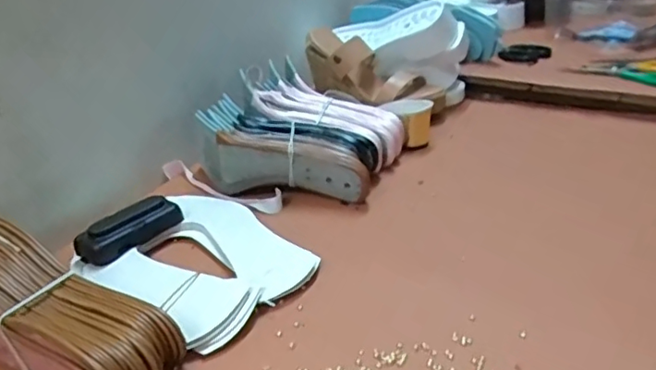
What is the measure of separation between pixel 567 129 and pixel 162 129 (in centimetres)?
55.3

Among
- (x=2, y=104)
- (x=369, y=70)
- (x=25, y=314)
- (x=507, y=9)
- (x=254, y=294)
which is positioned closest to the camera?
(x=25, y=314)

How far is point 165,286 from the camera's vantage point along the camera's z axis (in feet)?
1.70

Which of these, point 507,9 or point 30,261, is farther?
point 507,9

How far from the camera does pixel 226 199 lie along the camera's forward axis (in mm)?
652

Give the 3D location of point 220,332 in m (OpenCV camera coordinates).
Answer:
(-0.088, 0.120, 0.471)

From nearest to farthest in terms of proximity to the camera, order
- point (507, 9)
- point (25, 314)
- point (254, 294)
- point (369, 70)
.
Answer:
point (25, 314), point (254, 294), point (369, 70), point (507, 9)

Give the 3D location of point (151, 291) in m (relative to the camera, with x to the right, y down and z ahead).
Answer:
(-0.159, 0.096, 0.518)

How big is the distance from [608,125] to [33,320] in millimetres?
734

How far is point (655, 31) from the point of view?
904mm

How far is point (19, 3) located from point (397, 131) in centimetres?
43.4

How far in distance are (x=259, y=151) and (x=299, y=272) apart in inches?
6.79

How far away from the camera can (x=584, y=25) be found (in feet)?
3.44

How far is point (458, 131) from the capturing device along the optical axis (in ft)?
2.62

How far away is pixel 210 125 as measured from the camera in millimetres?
677

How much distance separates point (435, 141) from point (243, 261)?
1.128ft

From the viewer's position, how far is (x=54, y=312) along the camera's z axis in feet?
1.44

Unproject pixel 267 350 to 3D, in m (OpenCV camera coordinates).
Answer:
(-0.049, 0.133, 0.464)

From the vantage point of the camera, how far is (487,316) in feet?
1.55

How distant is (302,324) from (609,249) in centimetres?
48.6

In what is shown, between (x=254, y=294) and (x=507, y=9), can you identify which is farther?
(x=507, y=9)

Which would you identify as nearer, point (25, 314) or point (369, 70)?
point (25, 314)

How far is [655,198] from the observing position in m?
0.75
